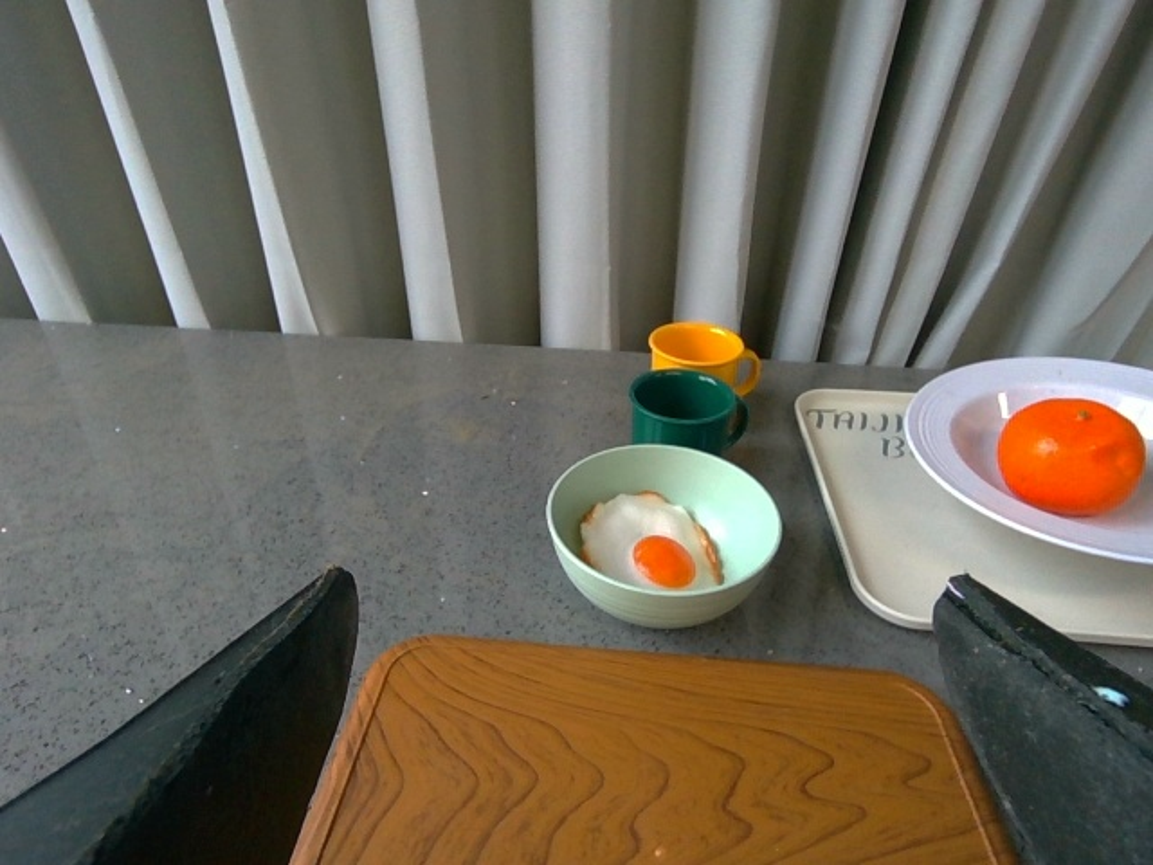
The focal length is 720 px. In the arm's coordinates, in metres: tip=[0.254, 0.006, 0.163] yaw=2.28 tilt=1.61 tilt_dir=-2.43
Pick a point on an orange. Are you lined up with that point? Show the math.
Orange: pixel (1071, 455)
Spot straight below the gripper: below the picture
Offset right in the picture ≈ 0.287 m
Offset up in the picture ≈ 0.284 m
Picture right, in the arm's axes = (cos(yaw), sin(yaw)) = (cos(2.28), sin(2.28)) = (-0.651, 0.759)
Picture up, in the arm's axes = (-sin(yaw), cos(yaw)) = (-0.759, -0.651)
Move = offset right × picture right + offset up × picture up = 0.287 × (-0.651, 0.759) + 0.284 × (-0.759, -0.651) = (-0.402, 0.033) m
Target = tip + move = (0.254, 0.006) + (-0.402, 0.033) = (-0.148, 0.039) m
Length of the move = √((-0.402)² + 0.033²) = 0.403 m
Lined up (within 0.02 m)? 0.403 ≥ 0.02, so no
